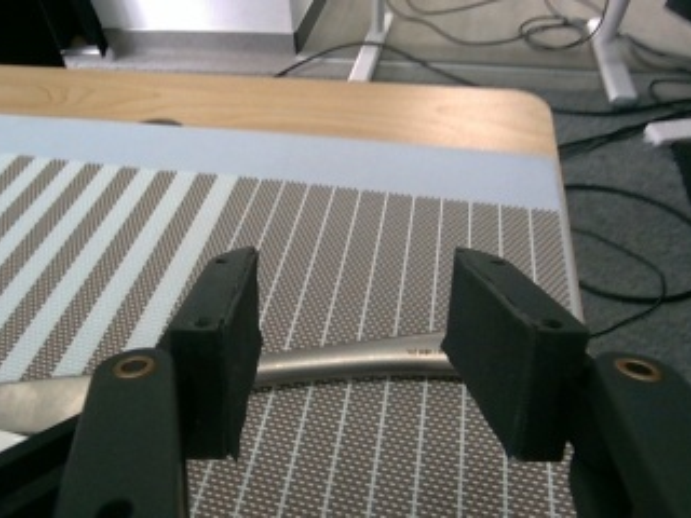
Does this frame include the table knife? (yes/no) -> yes
